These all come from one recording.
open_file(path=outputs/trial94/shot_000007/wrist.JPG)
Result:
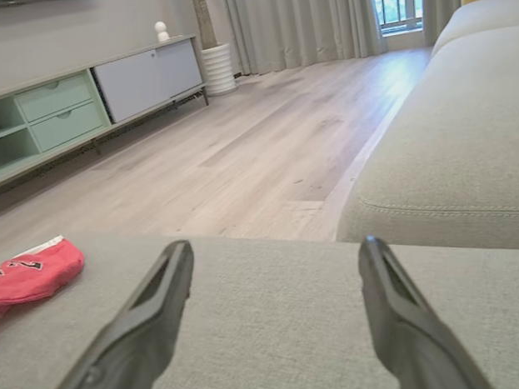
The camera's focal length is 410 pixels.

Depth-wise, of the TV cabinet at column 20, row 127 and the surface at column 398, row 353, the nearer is the surface at column 398, row 353.
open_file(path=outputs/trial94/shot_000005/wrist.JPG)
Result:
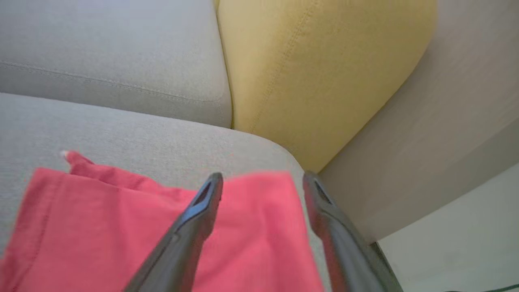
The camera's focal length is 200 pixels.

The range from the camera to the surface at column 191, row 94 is 0.4 m.
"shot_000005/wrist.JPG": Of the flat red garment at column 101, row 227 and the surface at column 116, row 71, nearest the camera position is the flat red garment at column 101, row 227.
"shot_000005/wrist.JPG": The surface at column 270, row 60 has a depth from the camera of 0.4 m.
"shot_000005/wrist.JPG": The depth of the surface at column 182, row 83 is 0.4 m.
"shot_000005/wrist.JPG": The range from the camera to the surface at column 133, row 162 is 0.2 m.
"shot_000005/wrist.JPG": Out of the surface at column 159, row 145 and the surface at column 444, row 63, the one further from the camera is the surface at column 444, row 63.
